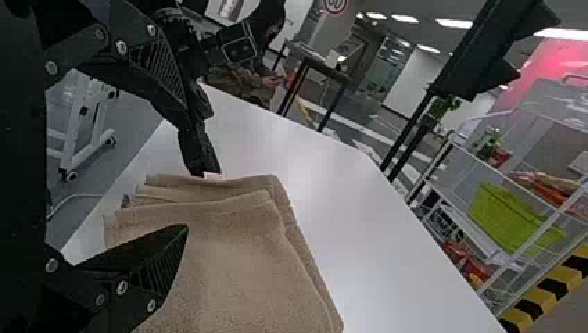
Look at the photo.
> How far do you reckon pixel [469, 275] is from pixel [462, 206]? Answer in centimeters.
Approximately 40.9cm
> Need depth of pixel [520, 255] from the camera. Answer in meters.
Approximately 1.334m
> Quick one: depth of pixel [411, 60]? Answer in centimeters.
Approximately 734.0cm
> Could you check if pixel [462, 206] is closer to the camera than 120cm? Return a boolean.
False
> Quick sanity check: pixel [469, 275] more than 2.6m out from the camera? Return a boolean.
False
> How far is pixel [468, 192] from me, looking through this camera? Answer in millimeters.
Approximately 1866mm
